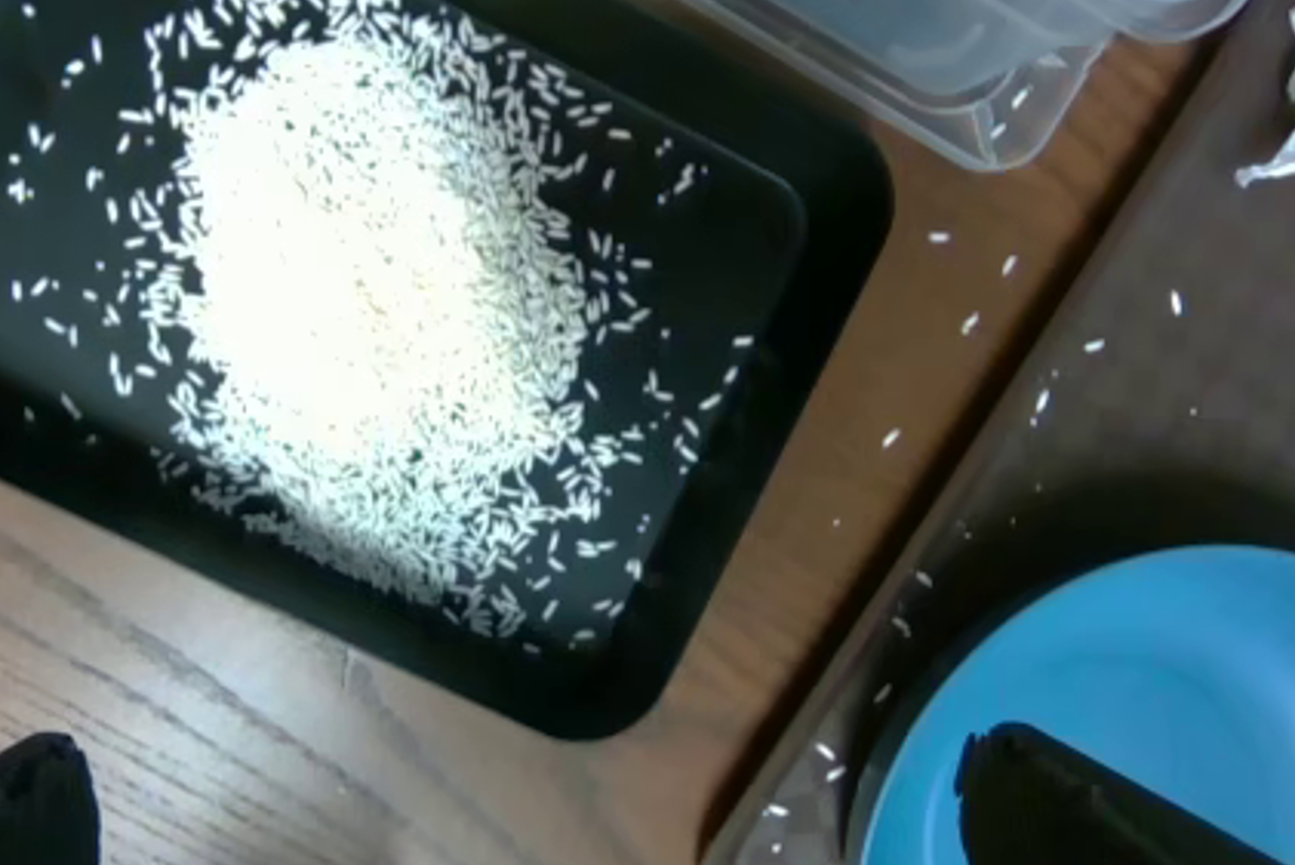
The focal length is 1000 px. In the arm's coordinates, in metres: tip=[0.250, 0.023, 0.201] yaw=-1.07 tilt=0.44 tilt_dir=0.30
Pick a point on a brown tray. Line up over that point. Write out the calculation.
Brown tray: pixel (1213, 438)
Going straight down, the gripper lands at: (451, 526)
Offset right in the image ≈ 0.244 m
Offset up in the image ≈ 0.029 m
Image right, in the arm's axes = (cos(yaw), sin(yaw)) = (cos(-1.07), sin(-1.07)) = (0.480, -0.877)
Image up, in the arm's axes = (-sin(yaw), cos(yaw)) = (0.877, 0.480)
Move = offset right × image right + offset up × image up = 0.244 × (0.480, -0.877) + 0.029 × (0.877, 0.480) = (0.143, -0.200) m
Goal = tip + move = (0.250, 0.023) + (0.143, -0.200) = (0.393, -0.177) m
Length of the move = √(0.143² + (-0.200)²) = 0.246 m
Lined up before the move (within 0.02 m)? 0.246 ≥ 0.02, so no
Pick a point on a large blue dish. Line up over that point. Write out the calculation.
Large blue dish: pixel (1228, 669)
Going straight down, the gripper lands at: (451, 526)
Offset right in the image ≈ 0.247 m
Offset up in the image ≈ -0.044 m
Image right, in the arm's axes = (cos(yaw), sin(yaw)) = (cos(-1.07), sin(-1.07)) = (0.480, -0.877)
Image up, in the arm's axes = (-sin(yaw), cos(yaw)) = (0.877, 0.480)
Move = offset right × image right + offset up × image up = 0.247 × (0.480, -0.877) + (-0.044) × (0.877, 0.480) = (0.080, -0.238) m
Goal = tip + move = (0.250, 0.023) + (0.080, -0.238) = (0.330, -0.215) m
Length of the move = √(0.080² + (-0.238)²) = 0.251 m
Lined up before the move (within 0.02 m)? 0.251 ≥ 0.02, so no
